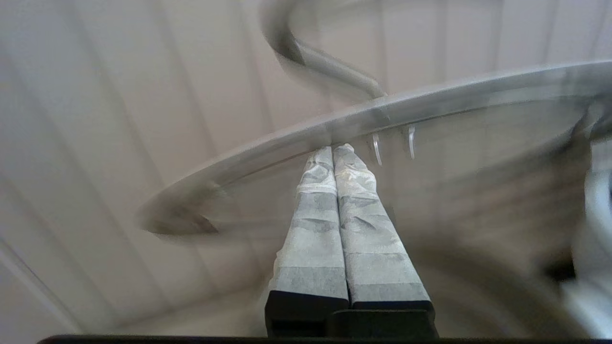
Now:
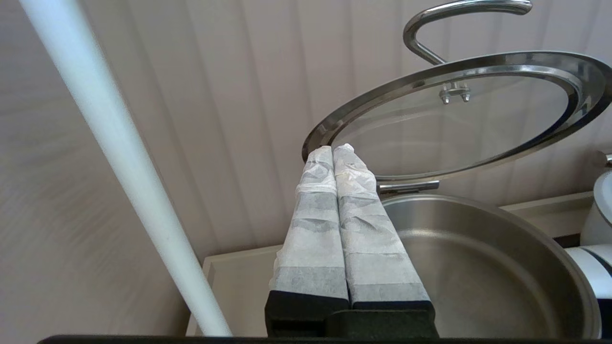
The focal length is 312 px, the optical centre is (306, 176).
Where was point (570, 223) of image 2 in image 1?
[557, 245]
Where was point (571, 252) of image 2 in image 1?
[577, 306]
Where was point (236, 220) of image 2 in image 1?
[140, 291]
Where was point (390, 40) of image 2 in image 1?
[304, 37]
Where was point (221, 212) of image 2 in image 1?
[115, 284]
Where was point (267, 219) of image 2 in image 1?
[182, 284]
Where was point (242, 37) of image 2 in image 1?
[83, 47]
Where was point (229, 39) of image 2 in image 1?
[63, 51]
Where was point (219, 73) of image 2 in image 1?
[62, 102]
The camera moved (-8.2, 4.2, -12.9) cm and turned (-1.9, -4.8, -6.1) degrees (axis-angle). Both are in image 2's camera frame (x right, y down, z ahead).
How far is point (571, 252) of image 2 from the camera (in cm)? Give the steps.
Same point in image 1: (577, 306)
Lens distortion: small
Without the rotation = (577, 306) rotated by (1.9, 4.8, 6.1) degrees = (605, 335)
Parallax in y = 335 - 252 = 83 px
Pixels from centre = 335 - 176 = 159 px
Depth = (focal length · move down - pixels from centre · move ahead) / parallax = (312 · 4.2 - 159 · (-12.9)) / 83 = (1310.4 - (-2051.1)) / 83 = 3361.5 / 83 = 40.5 cm
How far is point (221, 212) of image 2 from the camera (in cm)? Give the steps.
Same point in image 1: (115, 284)
Lens distortion: small
Without the rotation = (115, 284) rotated by (1.9, 4.8, 6.1) degrees = (142, 250)
Parallax in x = 142 - 221 = -79 px
Pixels from centre = 142 - 306 = -164 px
Depth = (focal length · move right - pixels from centre · move ahead) / parallax = (312 · (-8.2) - (-164) · (-12.9)) / (-79) = (-2558.4 - 2115.6) / (-79) = -4674 / (-79) = 59.2 cm
